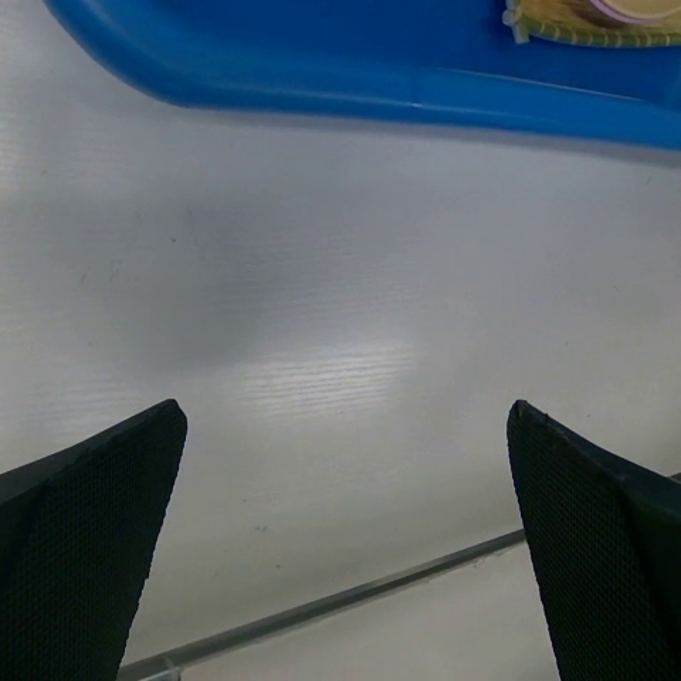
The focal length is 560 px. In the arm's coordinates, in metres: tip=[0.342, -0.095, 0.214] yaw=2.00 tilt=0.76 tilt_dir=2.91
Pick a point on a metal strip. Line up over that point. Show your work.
Metal strip: pixel (380, 583)
Going straight down, the gripper lands at: (177, 282)
Offset right in the picture ~ 0.146 m
Offset up in the picture ~ -0.276 m
Picture right, in the arm's axes = (cos(yaw), sin(yaw)) = (cos(2.00), sin(2.00)) = (-0.416, 0.909)
Picture up, in the arm's axes = (-sin(yaw), cos(yaw)) = (-0.909, -0.416)
Move = offset right * picture right + offset up * picture up = 0.146 * (-0.416, 0.909) + (-0.276) * (-0.909, -0.416) = (0.190, 0.248) m
Goal = tip + move = (0.342, -0.095) + (0.190, 0.248) = (0.532, 0.153) m
Length of the move = sqrt(0.190**2 + 0.248**2) = 0.312 m
Lined up already (within 0.02 m)? 0.312 >= 0.02, so no
